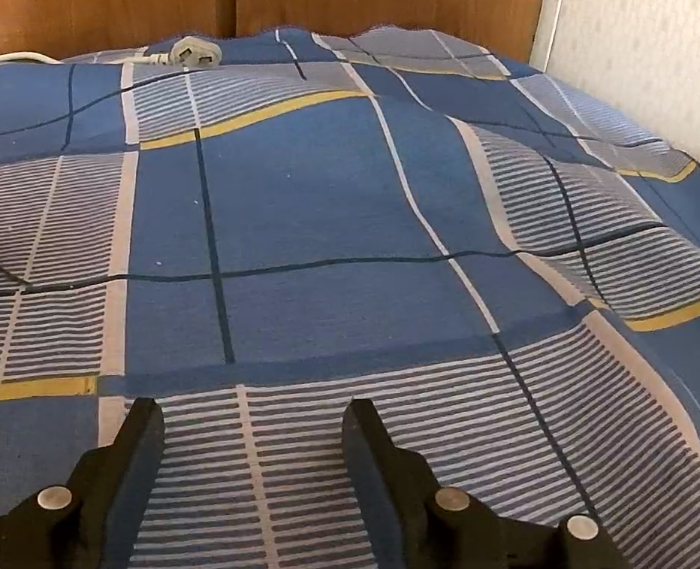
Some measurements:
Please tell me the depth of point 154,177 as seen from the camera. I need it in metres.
I'd estimate 0.202 m.

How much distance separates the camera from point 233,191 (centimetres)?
Depth: 20.3 cm.

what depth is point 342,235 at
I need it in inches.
Looks like 7.5 in.

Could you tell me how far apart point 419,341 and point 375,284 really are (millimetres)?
I get 29 mm.

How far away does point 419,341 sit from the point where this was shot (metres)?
0.155 m from the camera.

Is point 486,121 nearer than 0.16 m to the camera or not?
no

